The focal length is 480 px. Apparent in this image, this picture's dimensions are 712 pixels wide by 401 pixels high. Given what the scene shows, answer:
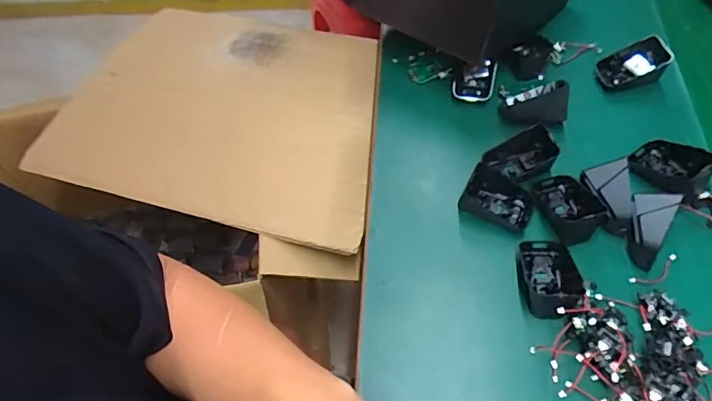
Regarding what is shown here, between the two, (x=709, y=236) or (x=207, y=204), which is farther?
(x=207, y=204)

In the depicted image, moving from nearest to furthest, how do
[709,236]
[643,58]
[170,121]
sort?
[709,236], [643,58], [170,121]

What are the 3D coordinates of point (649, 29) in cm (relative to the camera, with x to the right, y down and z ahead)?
(34.5, -20.1, 56.4)

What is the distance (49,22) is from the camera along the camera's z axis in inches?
52.24

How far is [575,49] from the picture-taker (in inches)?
22.62

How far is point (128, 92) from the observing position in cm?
71.4

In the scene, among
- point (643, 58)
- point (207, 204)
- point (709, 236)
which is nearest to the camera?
point (709, 236)

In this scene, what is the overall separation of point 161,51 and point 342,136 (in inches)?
13.57

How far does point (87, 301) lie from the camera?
12.24 inches

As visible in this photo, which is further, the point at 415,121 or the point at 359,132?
the point at 359,132

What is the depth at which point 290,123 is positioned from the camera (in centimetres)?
70.0

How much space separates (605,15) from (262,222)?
486mm

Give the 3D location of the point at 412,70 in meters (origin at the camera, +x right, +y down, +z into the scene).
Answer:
(0.068, -0.158, 0.580)

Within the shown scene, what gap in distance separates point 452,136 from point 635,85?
21.4cm

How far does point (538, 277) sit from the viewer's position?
44.5 centimetres

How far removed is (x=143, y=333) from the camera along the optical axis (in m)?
0.369

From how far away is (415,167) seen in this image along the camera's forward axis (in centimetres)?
54.0

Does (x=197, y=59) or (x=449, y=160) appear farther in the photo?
(x=197, y=59)

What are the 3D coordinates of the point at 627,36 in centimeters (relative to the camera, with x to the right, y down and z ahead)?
(32.3, -19.5, 57.0)

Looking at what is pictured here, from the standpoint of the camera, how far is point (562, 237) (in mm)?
454

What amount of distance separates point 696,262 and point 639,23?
29.5cm

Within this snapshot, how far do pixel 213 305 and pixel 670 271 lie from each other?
1.340 ft

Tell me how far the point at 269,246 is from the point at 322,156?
0.149 metres
